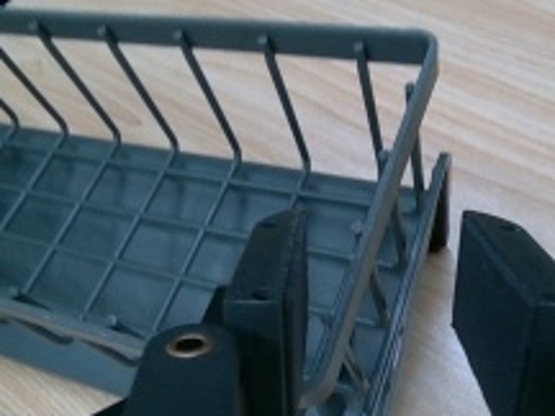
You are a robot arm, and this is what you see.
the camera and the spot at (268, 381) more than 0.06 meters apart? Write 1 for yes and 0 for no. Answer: 1
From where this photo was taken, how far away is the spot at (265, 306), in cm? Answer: about 8 centimeters
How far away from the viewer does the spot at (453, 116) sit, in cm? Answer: about 25 centimeters
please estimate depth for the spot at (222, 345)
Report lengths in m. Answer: about 0.07 meters
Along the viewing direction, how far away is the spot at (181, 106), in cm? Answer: about 30 centimeters
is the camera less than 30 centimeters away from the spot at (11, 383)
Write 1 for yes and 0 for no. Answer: 1
